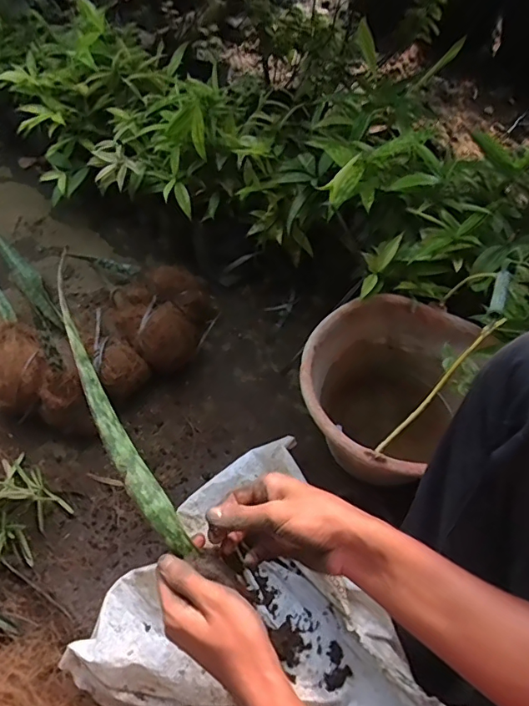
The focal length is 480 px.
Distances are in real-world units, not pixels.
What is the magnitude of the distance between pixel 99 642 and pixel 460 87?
4.989ft

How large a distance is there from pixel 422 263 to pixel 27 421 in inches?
25.95

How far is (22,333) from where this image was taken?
838 mm

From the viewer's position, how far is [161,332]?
80.5 cm

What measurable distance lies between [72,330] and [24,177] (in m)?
0.930

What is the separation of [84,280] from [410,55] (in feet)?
3.635

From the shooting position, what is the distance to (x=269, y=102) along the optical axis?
894mm

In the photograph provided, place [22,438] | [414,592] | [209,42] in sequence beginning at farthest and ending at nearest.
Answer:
[209,42] > [22,438] > [414,592]

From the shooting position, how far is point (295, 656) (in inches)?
25.15

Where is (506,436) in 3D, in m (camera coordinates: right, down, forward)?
(0.188, 0.065, 0.376)

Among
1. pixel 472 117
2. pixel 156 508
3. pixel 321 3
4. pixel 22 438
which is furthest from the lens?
pixel 321 3

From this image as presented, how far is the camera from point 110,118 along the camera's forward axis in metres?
0.963

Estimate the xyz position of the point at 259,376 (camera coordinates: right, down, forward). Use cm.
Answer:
(-1.0, 4.3, 86.5)

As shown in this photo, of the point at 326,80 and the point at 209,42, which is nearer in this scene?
the point at 326,80

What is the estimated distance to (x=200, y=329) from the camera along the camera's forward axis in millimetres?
911

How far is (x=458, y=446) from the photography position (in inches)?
18.05

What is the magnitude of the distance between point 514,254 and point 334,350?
27.8 centimetres

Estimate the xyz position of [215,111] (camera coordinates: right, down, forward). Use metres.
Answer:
(-0.085, -0.423, 0.846)

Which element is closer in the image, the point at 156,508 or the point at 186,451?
the point at 156,508

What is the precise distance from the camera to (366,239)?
2.382ft

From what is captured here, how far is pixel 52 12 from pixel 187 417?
3.875 feet

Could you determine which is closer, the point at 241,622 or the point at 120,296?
the point at 241,622

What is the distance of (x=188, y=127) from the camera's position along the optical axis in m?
0.839
